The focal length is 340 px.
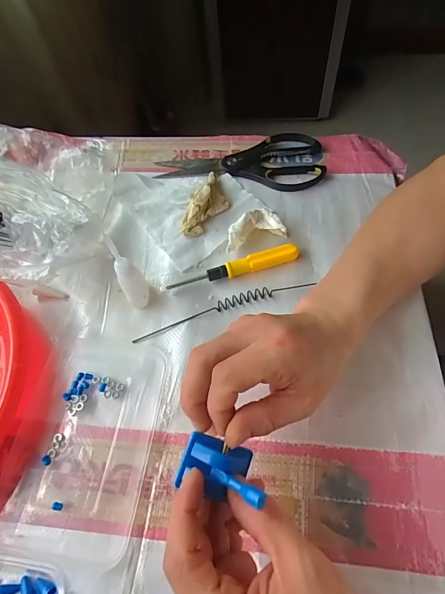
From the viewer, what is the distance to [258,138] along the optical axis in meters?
0.477

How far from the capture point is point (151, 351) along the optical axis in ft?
1.100

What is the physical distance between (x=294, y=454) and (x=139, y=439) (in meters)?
0.131

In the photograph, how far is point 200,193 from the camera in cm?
39.7

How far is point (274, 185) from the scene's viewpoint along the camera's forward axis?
1.395 ft

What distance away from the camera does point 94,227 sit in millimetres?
407

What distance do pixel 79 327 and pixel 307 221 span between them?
11.06 inches

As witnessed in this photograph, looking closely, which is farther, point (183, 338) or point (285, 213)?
point (285, 213)

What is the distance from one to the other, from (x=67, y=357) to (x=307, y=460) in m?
0.239

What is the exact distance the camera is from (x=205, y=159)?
18.44 inches

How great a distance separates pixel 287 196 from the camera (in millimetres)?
423

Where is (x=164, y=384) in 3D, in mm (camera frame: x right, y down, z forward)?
(-54, 80, 321)

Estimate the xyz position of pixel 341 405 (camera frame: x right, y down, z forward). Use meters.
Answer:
(0.102, 0.092, 0.298)

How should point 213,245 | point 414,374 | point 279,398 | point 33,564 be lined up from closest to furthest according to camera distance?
point 279,398
point 33,564
point 414,374
point 213,245

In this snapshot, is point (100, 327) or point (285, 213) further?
point (285, 213)

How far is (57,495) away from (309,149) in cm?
46.9

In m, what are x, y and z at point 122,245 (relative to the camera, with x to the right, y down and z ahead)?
(-0.117, -0.062, 0.401)

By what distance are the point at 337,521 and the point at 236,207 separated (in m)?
0.326

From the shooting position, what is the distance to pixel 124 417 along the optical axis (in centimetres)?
31.0

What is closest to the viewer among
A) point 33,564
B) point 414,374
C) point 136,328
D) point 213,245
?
point 33,564

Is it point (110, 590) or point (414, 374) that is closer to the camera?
point (110, 590)

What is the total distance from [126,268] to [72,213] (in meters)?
0.125

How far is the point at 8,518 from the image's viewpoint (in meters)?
0.281
